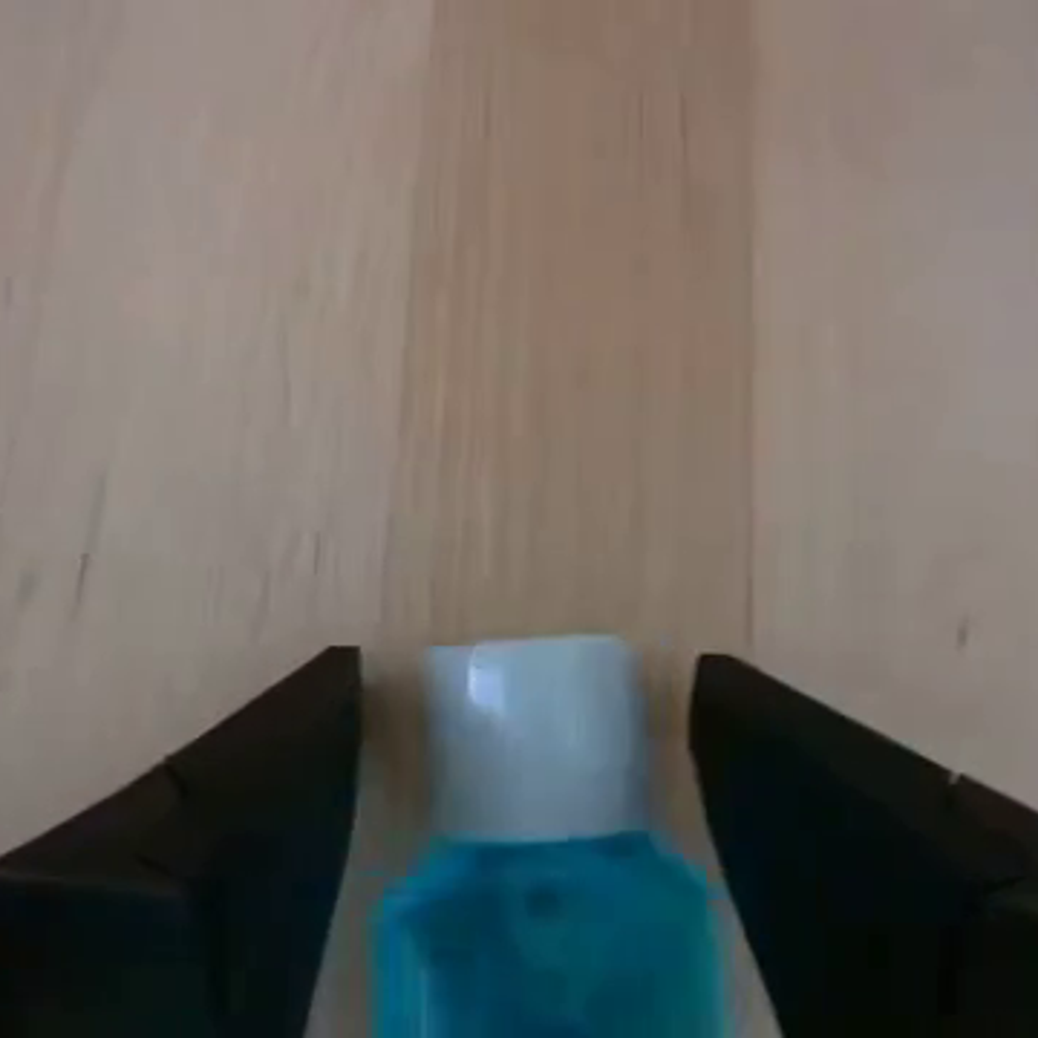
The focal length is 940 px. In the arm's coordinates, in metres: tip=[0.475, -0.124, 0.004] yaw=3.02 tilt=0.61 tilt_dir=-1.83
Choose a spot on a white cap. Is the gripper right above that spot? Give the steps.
White cap: pixel (537, 739)
Going straight down, the gripper lands at: (524, 690)
Gap right in the picture ~ 0.000 m
Gap up in the picture ~ -0.006 m
Picture right, in the arm's axes = (cos(yaw), sin(yaw)) = (cos(3.02), sin(3.02)) = (-0.993, 0.121)
Picture up, in the arm's axes = (-sin(yaw), cos(yaw)) = (-0.121, -0.993)
Move = gap right * picture right + gap up * picture up = 0.000 * (-0.993, 0.121) + (-0.006) * (-0.121, -0.993) = (0.001, 0.006) m
Target = tip + move = (0.475, -0.124) + (0.001, 0.006) = (0.476, -0.118) m
Distance to move = sqrt(0.001**2 + 0.006**2) = 0.006 m
Lined up (within 0.02 m)? 0.006 < 0.02, so yes
